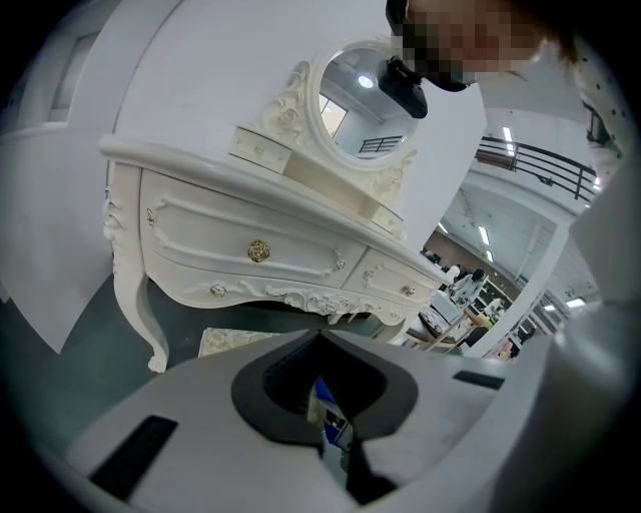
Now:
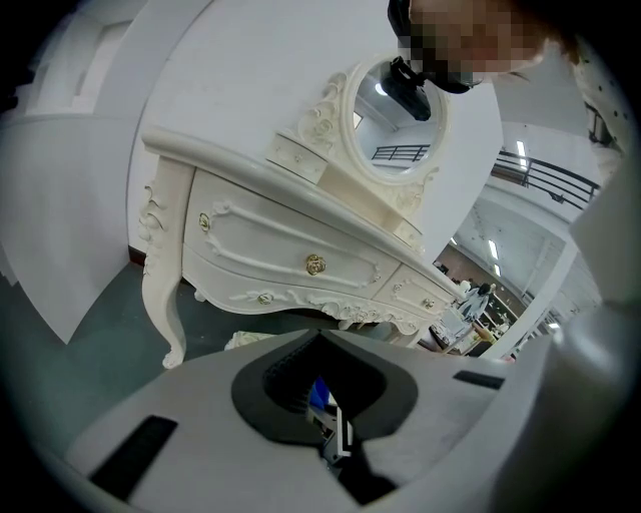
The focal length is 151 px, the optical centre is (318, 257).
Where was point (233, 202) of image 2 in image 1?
[171, 195]
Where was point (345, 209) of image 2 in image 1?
[278, 188]
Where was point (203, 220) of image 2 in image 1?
[149, 215]
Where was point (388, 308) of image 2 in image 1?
[362, 297]
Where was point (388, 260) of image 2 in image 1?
[351, 244]
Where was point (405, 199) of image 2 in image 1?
[382, 185]
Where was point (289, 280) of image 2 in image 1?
[240, 269]
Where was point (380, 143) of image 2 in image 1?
[366, 136]
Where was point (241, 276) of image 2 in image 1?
[190, 267]
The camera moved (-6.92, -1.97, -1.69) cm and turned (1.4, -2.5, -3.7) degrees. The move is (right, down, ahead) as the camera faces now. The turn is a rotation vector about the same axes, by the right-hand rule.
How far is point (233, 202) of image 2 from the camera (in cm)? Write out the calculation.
Same point in image 1: (171, 195)
Lens distortion: too large to triangulate
Depth ≈ 15.9 cm
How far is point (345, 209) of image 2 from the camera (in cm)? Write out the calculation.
Same point in image 1: (278, 188)
Lens distortion: small
Without the rotation = (278, 188) rotated by (-1.4, 2.5, 3.7) degrees = (290, 191)
Parallax in x = 290 − 345 = -55 px
Pixels from centre = 290 − 318 = -28 px
Depth = (focal length × move right − pixels from centre × move ahead) ÷ parallax = (151 × (-6.92) − (-28) × (-1.69)) ÷ (-55) = (-1044.92 − 47.32) ÷ (-55) = -1092.24 ÷ (-55) = 19.9 cm
